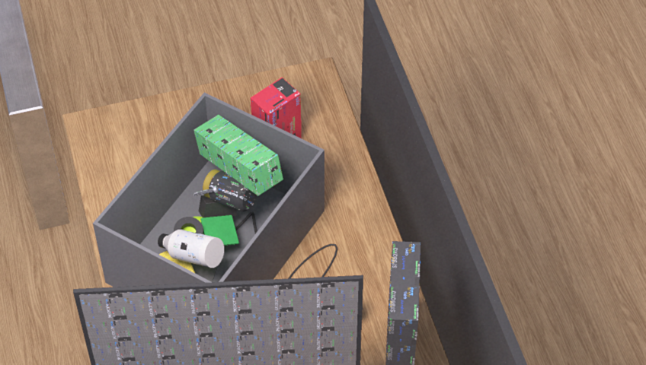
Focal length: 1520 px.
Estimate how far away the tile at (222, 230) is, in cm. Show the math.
True span ≈ 6.5 cm
Edge pixels: (204, 232), (234, 229)
Apparent span = √((234 − 204)² + (232 − 229)²) = 30 px
Depth = focal length × true span ÷ apparent span = 1520 × 6.5 ÷ 30 = 329.3 cm
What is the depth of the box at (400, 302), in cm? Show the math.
True span ≈ 5.6 cm
Edge pixels: (389, 302), (418, 304)
Apparent span = √((418 − 389)² + (304 − 302)²) = 29 px
Depth = focal length × true span ÷ apparent span = 1520 × 5.6 ÷ 29 = 293.5 cm
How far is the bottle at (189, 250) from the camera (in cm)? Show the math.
True span ≈ 5.9 cm
Edge pixels: (187, 261), (194, 232)
Apparent span = √((194 − 187)² + (261 − 232)²) = 30 px
Depth = focal length × true span ÷ apparent span = 1520 × 5.9 ÷ 30 = 298.9 cm
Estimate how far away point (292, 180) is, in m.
3.29
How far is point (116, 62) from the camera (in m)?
4.79
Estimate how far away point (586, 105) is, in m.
4.68
